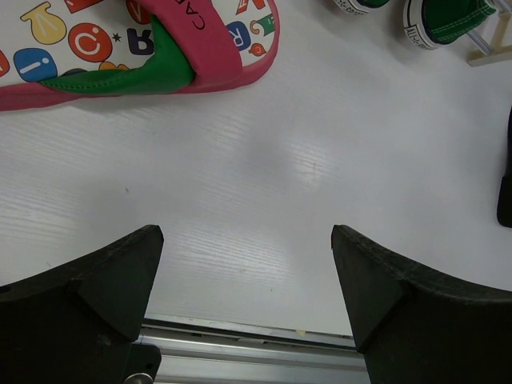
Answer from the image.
Would a camera move just long enough to touch the green sneaker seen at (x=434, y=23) be too short to touch the multicoloured lettered insole?
A. no
B. yes
Answer: A
If the green sneaker were pushed to the left in the image, would it end up nearer the photo's centre?
A. yes
B. no
Answer: A
Would a rightward sideways sweep of the gripper, in the camera's view, be the direction that could clip the green sneaker?
A. no
B. yes
Answer: B
If a left-to-right scan line sweeps across the photo, does it pass the gripper before or after the flip-flop?
A. after
B. before
Answer: A
